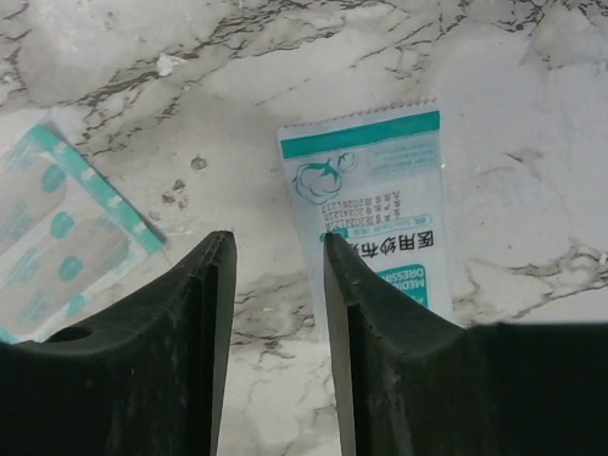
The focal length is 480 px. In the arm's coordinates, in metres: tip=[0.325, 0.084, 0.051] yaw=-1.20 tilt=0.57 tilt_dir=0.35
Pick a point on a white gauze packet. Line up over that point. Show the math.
White gauze packet: pixel (361, 172)
Going straight down, the gripper lands at: (280, 203)
Error right in the image ≈ 0.032 m
Error up in the image ≈ 0.012 m
Image right, in the arm's axes = (cos(yaw), sin(yaw)) = (cos(-1.20), sin(-1.20)) = (0.362, -0.932)
Image up, in the arm's axes = (-sin(yaw), cos(yaw)) = (0.932, 0.362)
Move = error right * image right + error up * image up = 0.032 * (0.362, -0.932) + 0.012 * (0.932, 0.362) = (0.023, -0.025) m
Goal = tip + move = (0.325, 0.084) + (0.023, -0.025) = (0.348, 0.059) m
Length of the move = sqrt(0.023^2 + (-0.025)^2) = 0.034 m
Lined up before the move (within 0.02 m)? 0.034 >= 0.02, so no
